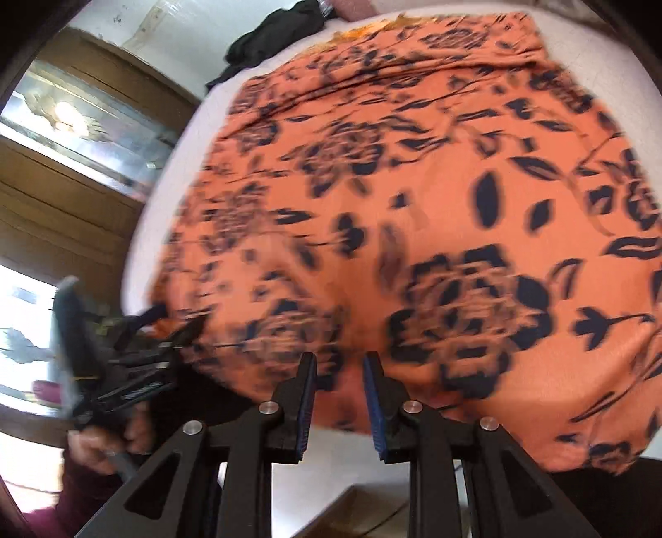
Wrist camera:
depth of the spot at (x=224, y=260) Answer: about 22.4 cm
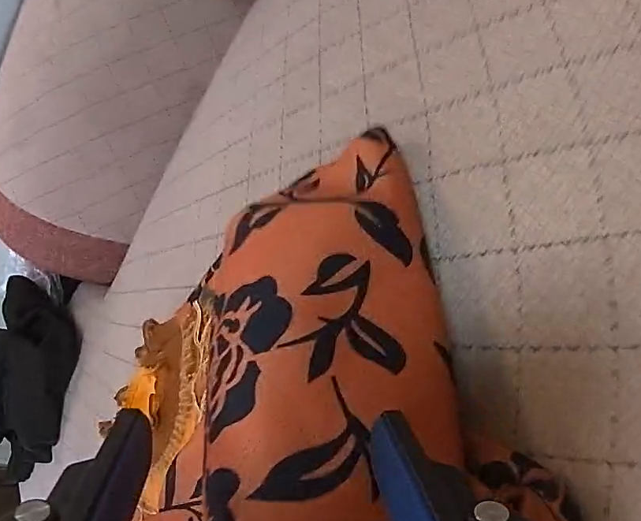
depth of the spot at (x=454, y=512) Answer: about 7.5 cm
